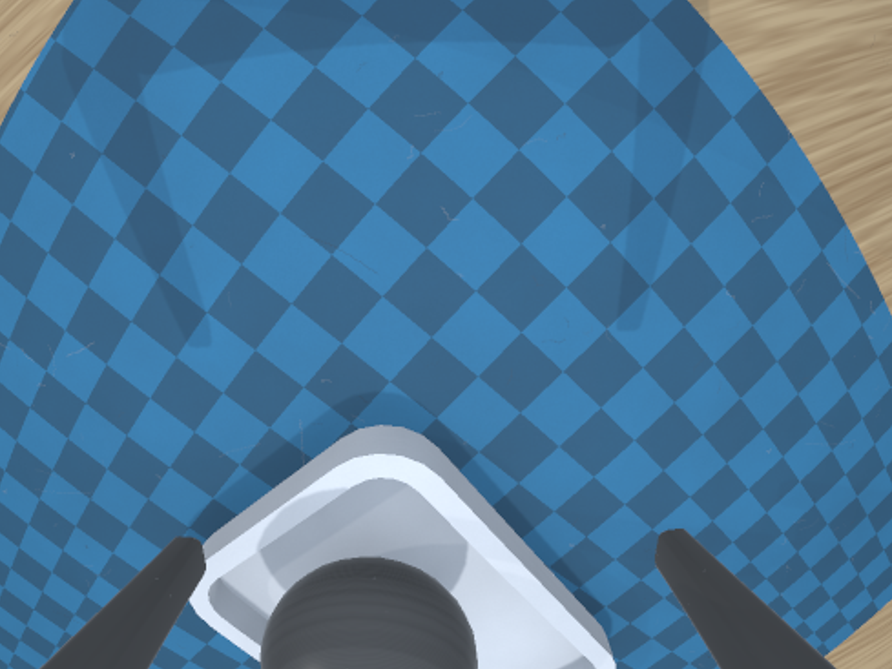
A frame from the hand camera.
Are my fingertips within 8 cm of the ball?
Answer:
yes
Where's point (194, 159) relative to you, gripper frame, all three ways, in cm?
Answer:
left by 6.2 cm / up by 9.2 cm / forward by 3.7 cm
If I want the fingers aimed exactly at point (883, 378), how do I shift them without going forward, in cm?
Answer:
right by 17.1 cm / up by 3.1 cm
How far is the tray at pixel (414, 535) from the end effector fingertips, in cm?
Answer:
6.1 cm
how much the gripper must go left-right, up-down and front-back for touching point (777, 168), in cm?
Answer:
right by 10.2 cm / up by 9.6 cm / forward by 4.0 cm
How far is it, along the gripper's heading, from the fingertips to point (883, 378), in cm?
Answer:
5.3 cm
